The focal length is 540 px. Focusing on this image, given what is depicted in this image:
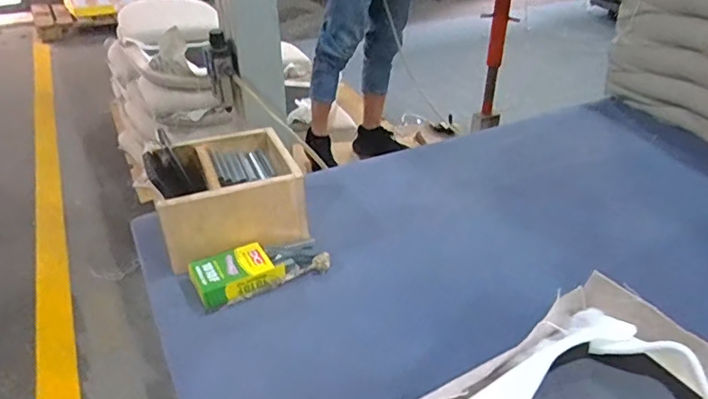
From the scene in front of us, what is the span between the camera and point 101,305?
1.84 m

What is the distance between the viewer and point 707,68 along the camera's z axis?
43.35 inches

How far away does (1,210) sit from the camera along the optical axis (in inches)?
89.88

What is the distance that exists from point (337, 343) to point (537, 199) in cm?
49.8

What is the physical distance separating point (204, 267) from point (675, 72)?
1.07m

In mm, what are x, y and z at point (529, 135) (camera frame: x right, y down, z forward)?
(387, -140, 1184)

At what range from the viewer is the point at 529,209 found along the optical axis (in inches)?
37.61

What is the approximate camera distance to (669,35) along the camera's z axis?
3.819 feet

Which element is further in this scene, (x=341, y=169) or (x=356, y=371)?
(x=341, y=169)

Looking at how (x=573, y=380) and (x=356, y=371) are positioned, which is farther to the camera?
(x=356, y=371)

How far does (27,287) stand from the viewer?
1.92m

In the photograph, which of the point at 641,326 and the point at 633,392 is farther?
the point at 641,326

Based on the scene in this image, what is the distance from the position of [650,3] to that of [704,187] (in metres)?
0.42

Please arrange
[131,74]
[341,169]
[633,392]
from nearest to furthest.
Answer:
[633,392] → [341,169] → [131,74]

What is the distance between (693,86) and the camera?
113.8cm

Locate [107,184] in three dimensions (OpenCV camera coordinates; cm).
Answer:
(-108.4, -6.5, 242.1)

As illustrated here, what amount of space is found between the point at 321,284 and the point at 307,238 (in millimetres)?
95

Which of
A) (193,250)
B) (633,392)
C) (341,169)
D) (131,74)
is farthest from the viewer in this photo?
(131,74)

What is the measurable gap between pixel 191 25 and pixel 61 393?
1.51 m

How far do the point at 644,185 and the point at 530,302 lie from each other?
1.380ft

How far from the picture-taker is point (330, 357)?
69.7cm

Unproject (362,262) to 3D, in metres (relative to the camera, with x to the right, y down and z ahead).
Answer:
(0.014, 0.101, 0.861)

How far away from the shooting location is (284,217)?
33.68 inches
